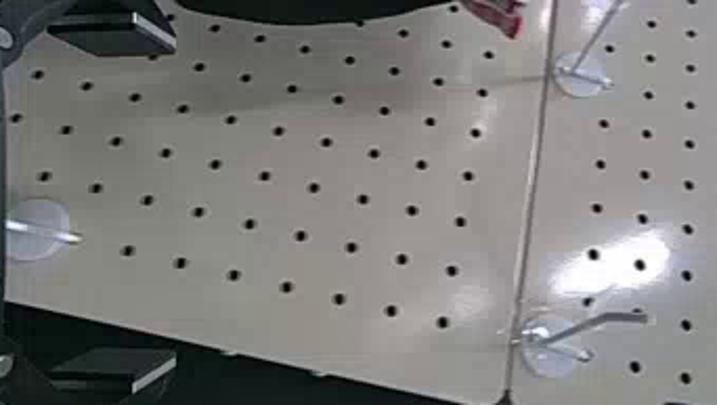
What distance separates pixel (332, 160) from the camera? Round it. 27 centimetres.
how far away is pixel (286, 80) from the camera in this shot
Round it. 28 centimetres.
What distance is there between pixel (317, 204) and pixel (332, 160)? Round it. 3 centimetres.
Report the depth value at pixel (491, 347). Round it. 25 centimetres.
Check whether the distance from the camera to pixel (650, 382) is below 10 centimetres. Nope.
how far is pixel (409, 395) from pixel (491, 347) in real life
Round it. 6 centimetres.
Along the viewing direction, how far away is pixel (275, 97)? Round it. 28 centimetres.
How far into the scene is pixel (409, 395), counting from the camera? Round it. 26 centimetres.
